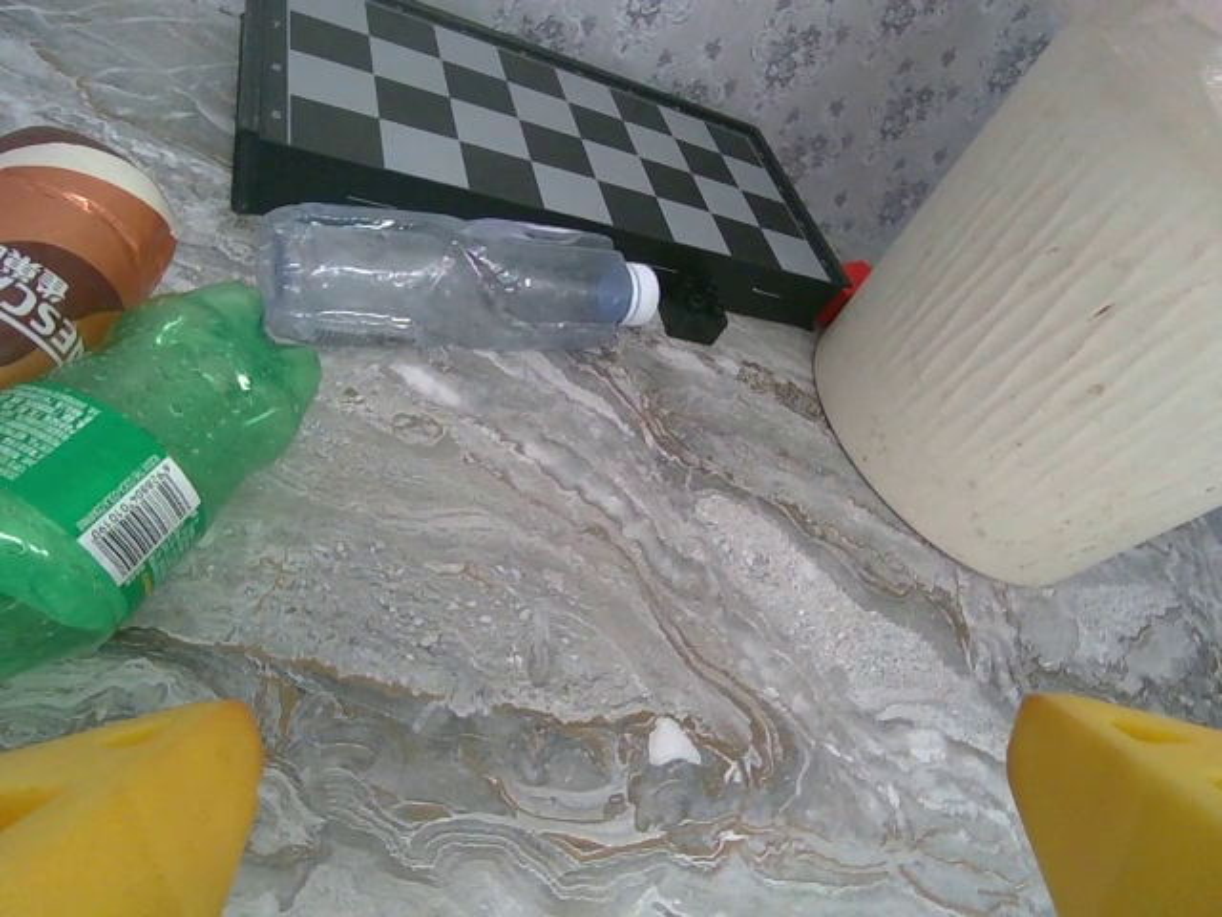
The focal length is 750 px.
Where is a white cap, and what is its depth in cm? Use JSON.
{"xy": [644, 295], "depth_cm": 37.2}
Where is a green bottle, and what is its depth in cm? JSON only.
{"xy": [134, 461], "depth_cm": 18.9}
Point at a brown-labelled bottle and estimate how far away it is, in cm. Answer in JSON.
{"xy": [67, 237], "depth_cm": 22.0}
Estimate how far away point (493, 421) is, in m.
0.331
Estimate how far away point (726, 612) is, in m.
0.326
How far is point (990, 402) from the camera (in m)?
0.365
